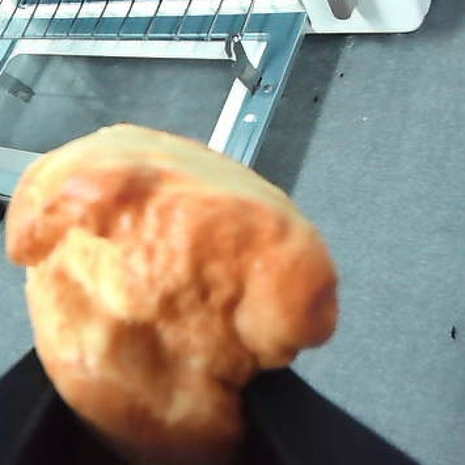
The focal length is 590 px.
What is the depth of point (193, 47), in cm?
41.8
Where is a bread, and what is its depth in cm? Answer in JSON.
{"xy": [168, 295], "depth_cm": 7.7}
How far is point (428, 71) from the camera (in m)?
0.36
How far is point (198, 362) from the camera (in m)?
0.08
